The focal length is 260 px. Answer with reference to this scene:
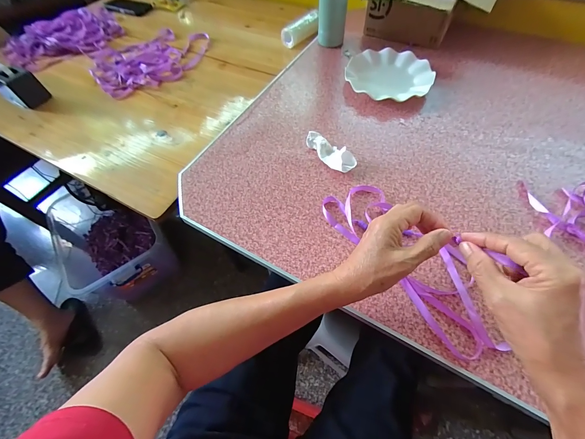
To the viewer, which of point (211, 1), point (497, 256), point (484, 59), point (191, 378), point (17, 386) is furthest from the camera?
point (17, 386)

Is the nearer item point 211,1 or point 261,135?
point 261,135

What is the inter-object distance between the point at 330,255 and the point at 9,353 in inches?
53.56

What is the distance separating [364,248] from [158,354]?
237 mm

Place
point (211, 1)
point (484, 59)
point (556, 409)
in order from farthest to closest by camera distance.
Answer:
point (211, 1) → point (484, 59) → point (556, 409)

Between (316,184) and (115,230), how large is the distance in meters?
0.975

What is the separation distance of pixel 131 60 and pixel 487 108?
2.710 feet

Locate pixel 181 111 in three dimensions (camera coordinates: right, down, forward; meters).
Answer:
(-0.248, -0.241, 0.594)

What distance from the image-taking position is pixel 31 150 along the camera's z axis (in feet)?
1.720

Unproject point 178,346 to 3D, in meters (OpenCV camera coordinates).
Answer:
(-0.117, 0.130, 0.272)

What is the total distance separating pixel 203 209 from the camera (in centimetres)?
43.3

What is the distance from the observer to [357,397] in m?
0.493

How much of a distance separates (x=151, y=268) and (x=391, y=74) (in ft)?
3.305

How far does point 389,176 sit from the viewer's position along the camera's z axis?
0.455 m

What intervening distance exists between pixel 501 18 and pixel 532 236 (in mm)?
766

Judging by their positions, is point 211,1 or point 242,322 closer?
point 242,322

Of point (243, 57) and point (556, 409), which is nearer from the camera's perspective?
point (556, 409)

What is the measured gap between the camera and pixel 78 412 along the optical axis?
20.2 centimetres

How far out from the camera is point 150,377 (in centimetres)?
25.1

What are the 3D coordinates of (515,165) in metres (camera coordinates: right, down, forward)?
(0.384, -0.094, 0.456)

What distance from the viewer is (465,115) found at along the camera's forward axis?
522 mm

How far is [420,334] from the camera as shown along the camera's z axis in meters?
0.326

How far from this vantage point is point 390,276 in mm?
268
